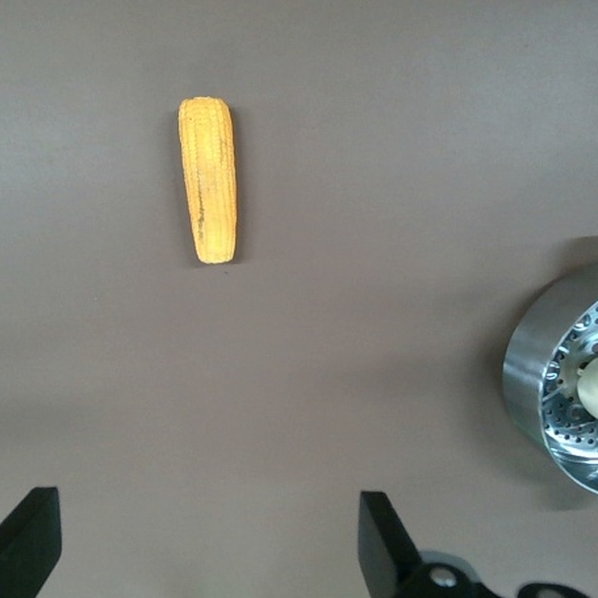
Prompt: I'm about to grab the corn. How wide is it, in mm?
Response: about 48 mm

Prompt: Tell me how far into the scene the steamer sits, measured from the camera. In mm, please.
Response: about 480 mm

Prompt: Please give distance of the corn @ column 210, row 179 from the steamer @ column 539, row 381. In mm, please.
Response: about 364 mm

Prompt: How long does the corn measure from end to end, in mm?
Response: about 153 mm

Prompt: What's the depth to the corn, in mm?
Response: about 470 mm

